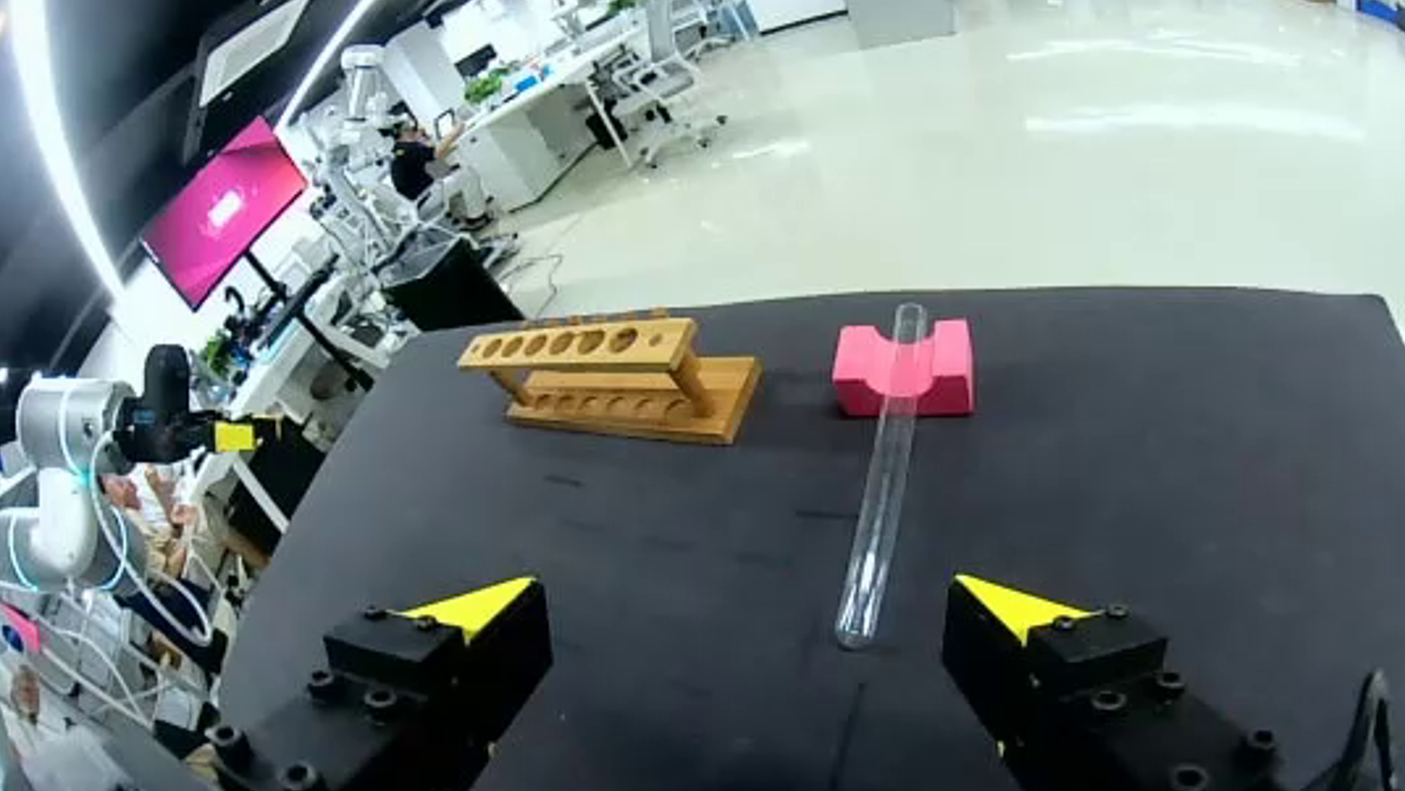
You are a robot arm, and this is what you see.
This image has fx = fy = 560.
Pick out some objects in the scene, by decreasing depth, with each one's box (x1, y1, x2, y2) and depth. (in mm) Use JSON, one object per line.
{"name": "white desk", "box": [462, 29, 636, 168], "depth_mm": 2923}
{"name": "wooden test tube rack", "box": [457, 313, 762, 444], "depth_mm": 438}
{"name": "pink block", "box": [832, 321, 974, 418], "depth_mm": 322}
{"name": "clear glass test tube", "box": [835, 302, 930, 649], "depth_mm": 282}

